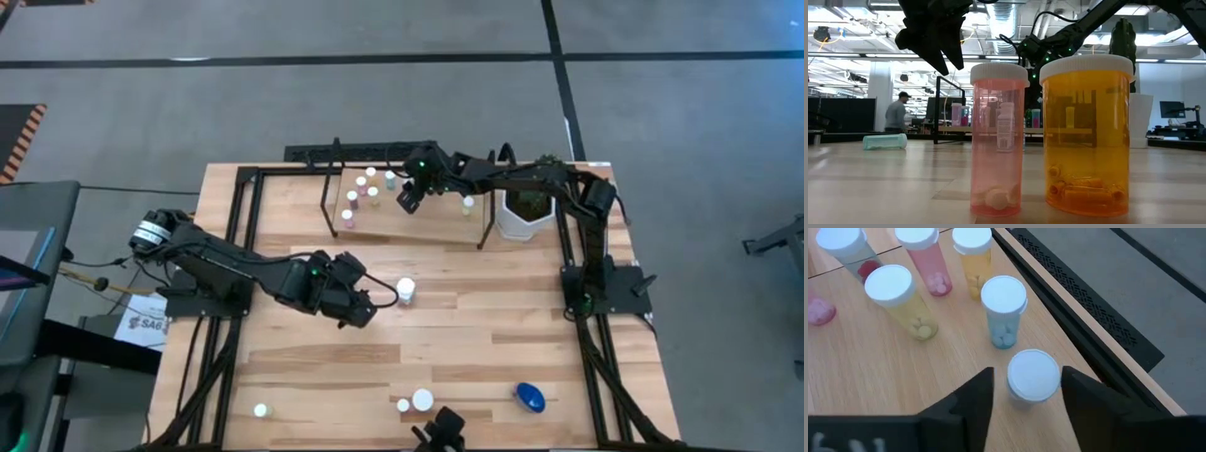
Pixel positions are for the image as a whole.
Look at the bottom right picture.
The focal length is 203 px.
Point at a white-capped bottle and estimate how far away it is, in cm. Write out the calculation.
Location: (1033, 376)
Endpoints: (1033, 349), (1033, 402)
Size in the image = 402 - 349 = 53 px
Real size ≈ 2.6 cm
Distance from the camera = focal length * real size / size in the image = 203 * 2.6 / 53 = 10.0 cm
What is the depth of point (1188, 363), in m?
1.081
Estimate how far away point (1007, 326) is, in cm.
13.7
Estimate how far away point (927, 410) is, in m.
0.062
